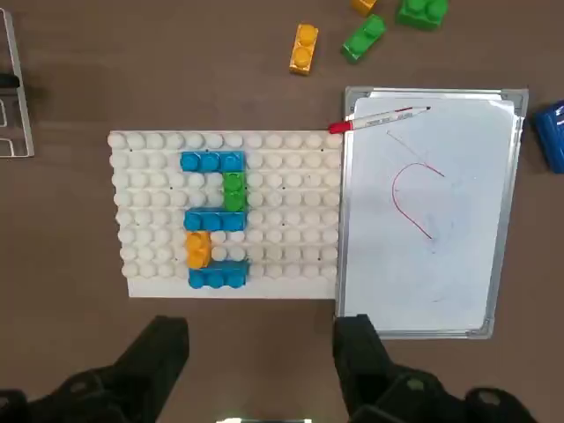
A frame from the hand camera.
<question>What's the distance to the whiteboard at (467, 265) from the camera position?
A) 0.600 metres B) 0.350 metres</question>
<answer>A</answer>
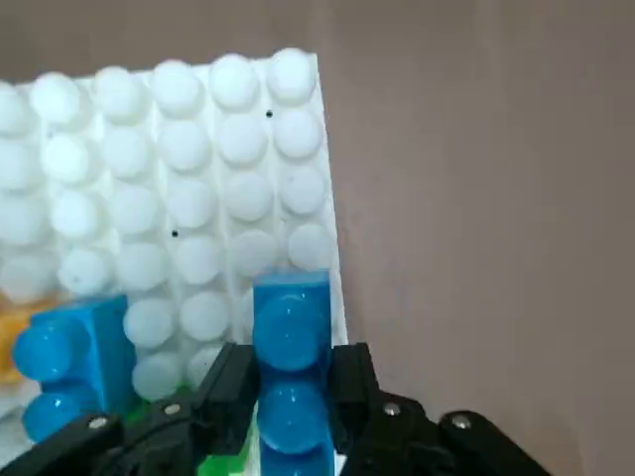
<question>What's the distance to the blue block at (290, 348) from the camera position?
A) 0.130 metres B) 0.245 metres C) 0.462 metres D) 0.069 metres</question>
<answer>A</answer>
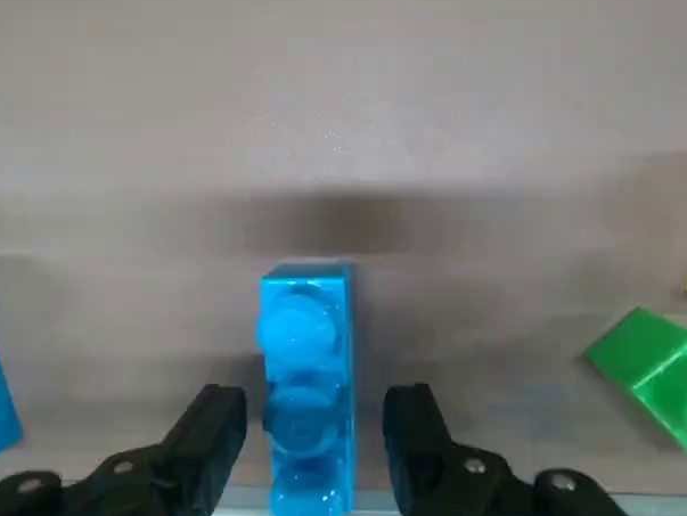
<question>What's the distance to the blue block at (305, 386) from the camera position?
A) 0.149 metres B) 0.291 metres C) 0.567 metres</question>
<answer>A</answer>
